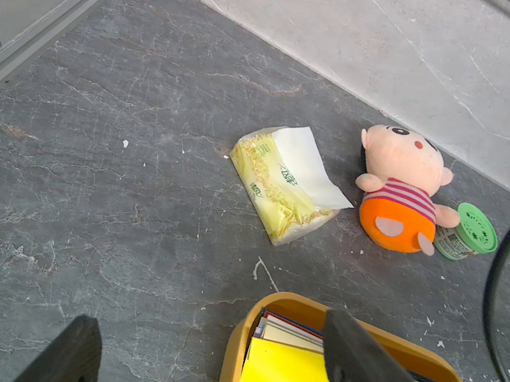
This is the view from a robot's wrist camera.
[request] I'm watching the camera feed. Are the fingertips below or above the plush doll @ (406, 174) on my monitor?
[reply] Below
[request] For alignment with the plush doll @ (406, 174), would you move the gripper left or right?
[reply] Right
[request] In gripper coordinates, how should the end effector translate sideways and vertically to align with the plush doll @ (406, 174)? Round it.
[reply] Right: 26 centimetres, down: 12 centimetres
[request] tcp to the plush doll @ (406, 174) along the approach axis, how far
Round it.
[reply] 30 centimetres
